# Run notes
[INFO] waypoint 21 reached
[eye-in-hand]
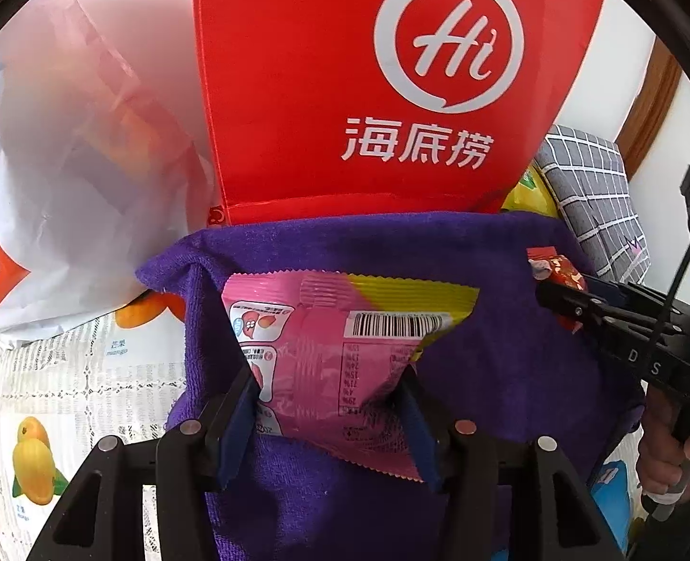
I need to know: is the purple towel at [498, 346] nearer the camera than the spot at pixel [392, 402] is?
no
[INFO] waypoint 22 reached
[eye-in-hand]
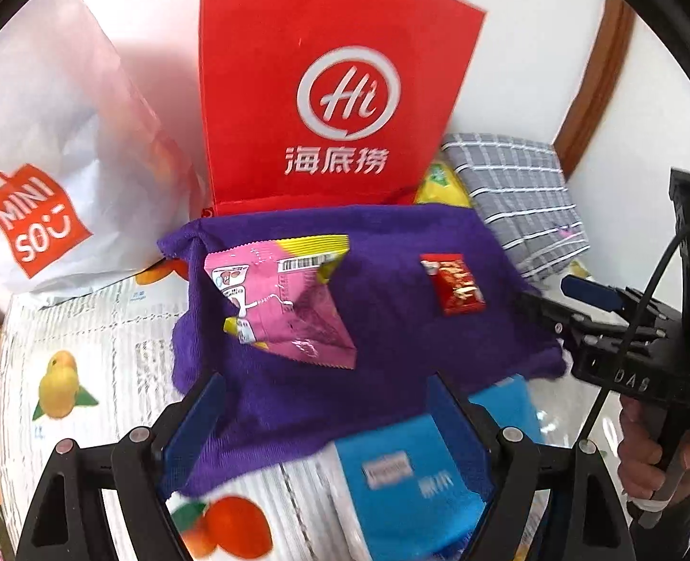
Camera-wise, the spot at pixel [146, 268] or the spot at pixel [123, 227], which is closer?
spot at pixel [123, 227]
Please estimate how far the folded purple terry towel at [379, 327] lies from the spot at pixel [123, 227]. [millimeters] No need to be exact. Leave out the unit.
232
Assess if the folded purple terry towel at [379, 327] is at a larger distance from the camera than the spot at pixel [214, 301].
yes
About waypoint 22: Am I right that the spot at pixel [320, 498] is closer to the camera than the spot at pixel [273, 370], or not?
yes
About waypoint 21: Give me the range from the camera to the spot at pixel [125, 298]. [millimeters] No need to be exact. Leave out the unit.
147
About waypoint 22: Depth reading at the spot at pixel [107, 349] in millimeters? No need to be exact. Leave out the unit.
184
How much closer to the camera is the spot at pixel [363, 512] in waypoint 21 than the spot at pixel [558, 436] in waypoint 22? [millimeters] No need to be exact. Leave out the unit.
103
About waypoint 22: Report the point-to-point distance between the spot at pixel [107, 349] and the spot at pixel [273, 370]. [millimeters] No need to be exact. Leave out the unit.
150
